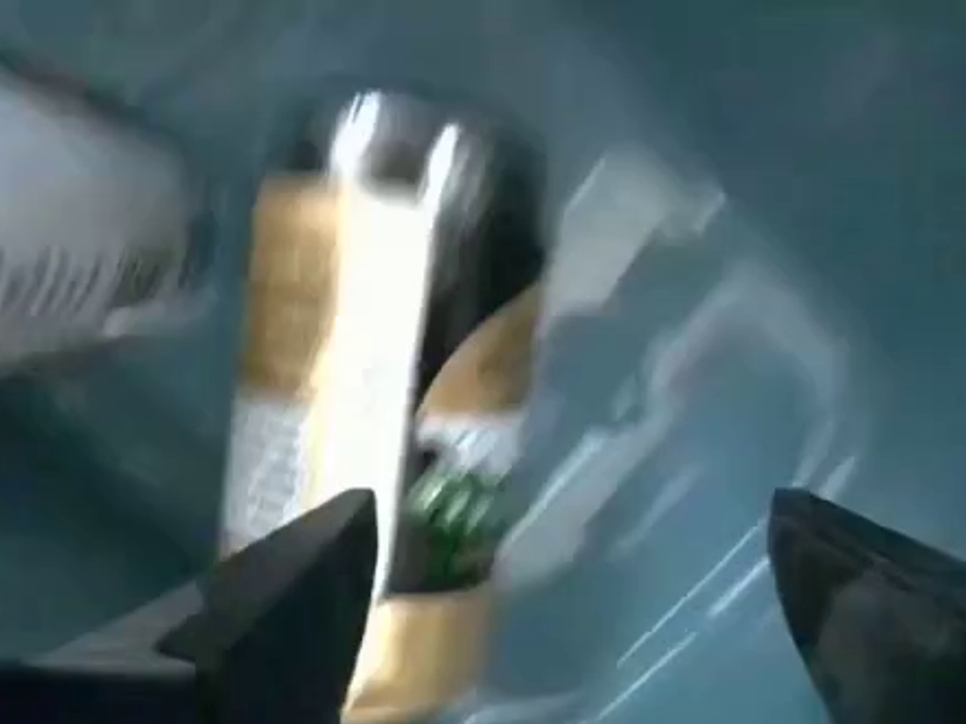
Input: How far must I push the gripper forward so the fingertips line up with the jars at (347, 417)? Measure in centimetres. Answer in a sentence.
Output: Counting only the direction the gripper points, the jars at (347, 417) is ahead of the jaw tips by 1.0 cm.
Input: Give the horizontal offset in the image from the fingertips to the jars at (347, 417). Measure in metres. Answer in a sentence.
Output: The left/right gap between the gripper fingers and the jars at (347, 417) measures 0.037 m left.
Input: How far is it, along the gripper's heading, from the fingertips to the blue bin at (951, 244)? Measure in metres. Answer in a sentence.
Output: To be level with the blue bin at (951, 244), the gripper must still advance 0.095 m.
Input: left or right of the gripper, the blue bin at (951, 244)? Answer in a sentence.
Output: In this image, the blue bin at (951, 244) sits on the gripper's right.
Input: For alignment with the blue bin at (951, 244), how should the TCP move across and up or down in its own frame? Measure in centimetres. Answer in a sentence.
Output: To center the blue bin at (951, 244) on the tool axis, the gripper moves 10.6 cm right and 3.1 cm up.
